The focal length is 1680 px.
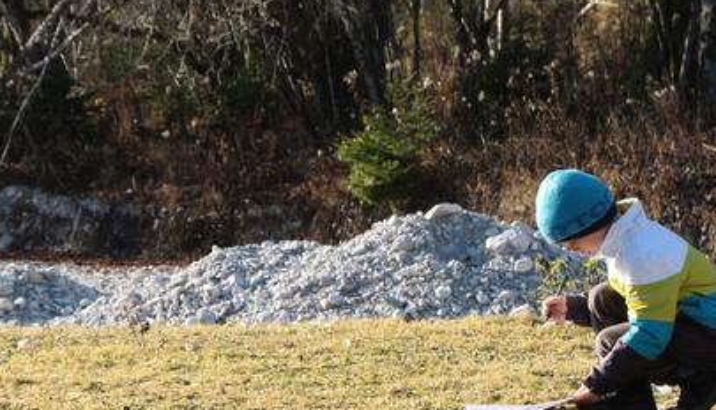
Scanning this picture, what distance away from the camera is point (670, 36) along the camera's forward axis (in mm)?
23508

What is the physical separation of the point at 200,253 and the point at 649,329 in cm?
1398

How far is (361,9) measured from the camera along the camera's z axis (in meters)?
23.1

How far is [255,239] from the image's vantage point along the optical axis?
22.6 metres

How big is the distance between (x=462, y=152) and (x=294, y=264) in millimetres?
6404

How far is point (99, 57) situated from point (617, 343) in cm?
1721

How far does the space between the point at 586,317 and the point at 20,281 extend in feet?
29.9

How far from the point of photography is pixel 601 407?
9.48 meters

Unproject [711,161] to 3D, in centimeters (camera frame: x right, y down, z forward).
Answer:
(432, -52, 2098)

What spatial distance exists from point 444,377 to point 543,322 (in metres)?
2.12

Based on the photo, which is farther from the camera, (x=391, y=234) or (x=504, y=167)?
(x=504, y=167)

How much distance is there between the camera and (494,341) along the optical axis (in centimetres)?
1229

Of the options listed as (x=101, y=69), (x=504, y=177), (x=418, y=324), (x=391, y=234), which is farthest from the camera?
(x=101, y=69)

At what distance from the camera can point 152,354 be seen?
12.4 m

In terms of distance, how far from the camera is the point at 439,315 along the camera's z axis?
14770 mm

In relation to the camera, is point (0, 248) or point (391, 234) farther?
point (0, 248)

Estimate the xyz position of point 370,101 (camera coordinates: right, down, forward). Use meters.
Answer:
(0.17, -1.46, 23.96)

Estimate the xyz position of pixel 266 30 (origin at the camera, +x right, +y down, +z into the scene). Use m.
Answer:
(-1.32, -2.50, 24.20)

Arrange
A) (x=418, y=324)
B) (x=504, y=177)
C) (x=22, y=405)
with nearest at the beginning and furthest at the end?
(x=22, y=405) → (x=418, y=324) → (x=504, y=177)

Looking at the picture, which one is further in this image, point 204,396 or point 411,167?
point 411,167

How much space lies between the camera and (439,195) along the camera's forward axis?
21.9 metres

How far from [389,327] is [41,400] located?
3.31 meters

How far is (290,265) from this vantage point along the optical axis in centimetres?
1667
